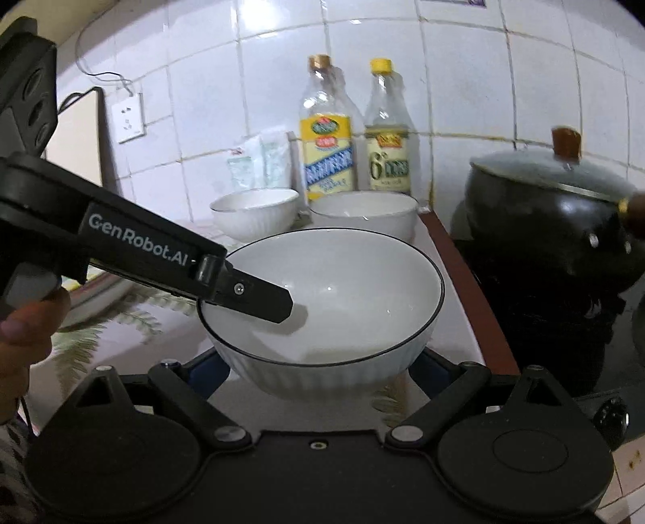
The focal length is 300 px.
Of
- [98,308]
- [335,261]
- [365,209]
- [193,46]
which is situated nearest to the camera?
[335,261]

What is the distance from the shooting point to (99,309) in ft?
0.826

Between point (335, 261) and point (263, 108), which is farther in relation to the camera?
point (263, 108)

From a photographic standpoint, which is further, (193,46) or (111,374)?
(193,46)

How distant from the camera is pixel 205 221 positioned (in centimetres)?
54.9

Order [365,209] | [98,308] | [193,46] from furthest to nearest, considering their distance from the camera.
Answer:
1. [193,46]
2. [365,209]
3. [98,308]

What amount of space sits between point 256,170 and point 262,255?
0.334m

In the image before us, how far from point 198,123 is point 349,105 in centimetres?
27.7

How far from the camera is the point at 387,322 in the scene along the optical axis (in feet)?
0.509

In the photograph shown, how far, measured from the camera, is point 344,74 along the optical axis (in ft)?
1.281

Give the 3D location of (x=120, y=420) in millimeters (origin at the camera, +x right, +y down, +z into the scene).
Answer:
(-45, 32, 52)

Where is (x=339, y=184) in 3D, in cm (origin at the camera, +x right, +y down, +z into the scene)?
(3.2, -14.0, 42.0)

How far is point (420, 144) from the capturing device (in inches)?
16.71

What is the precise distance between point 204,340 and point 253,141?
1.170 feet

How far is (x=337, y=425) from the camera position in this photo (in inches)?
5.59

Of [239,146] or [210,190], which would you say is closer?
[239,146]

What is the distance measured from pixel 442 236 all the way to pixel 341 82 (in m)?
0.284

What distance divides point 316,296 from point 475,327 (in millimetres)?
123

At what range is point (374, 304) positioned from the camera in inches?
6.57

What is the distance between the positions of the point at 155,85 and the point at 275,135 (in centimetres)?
29.3

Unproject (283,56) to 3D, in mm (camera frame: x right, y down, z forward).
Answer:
(-56, -366, 389)

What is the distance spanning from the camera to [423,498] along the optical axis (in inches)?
1.54

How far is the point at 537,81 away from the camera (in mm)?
315
